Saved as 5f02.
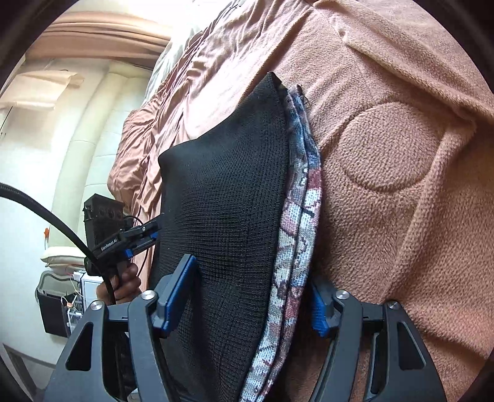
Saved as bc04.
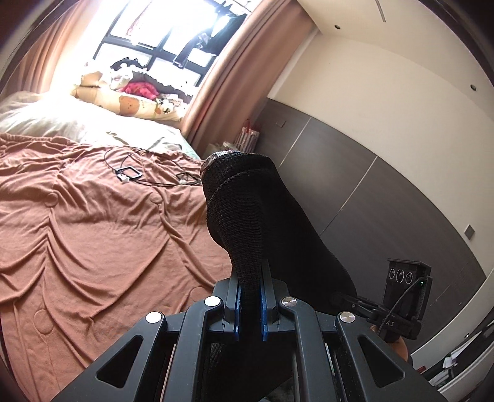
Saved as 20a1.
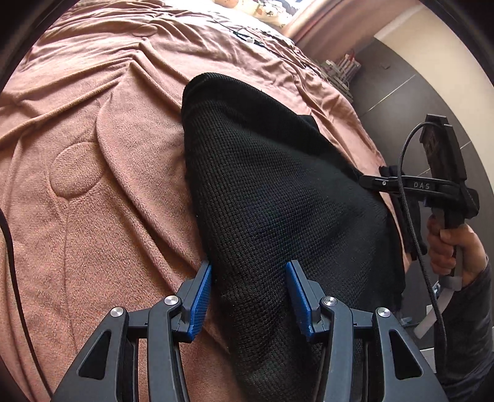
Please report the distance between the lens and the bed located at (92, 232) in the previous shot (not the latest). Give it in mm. 378
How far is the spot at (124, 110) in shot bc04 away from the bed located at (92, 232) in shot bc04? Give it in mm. 1236
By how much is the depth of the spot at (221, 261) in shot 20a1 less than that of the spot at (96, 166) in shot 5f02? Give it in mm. 855
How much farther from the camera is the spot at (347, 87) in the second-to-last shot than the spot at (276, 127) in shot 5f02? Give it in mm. 1139
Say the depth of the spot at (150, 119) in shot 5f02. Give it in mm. 715
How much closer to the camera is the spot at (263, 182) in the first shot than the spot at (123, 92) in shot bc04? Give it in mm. 954
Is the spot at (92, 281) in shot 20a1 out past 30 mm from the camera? Yes
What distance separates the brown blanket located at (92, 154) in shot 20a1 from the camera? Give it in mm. 108
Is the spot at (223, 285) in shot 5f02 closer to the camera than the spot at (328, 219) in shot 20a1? Yes
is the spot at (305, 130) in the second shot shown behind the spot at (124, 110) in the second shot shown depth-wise Yes
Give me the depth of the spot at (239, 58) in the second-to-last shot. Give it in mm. 1212
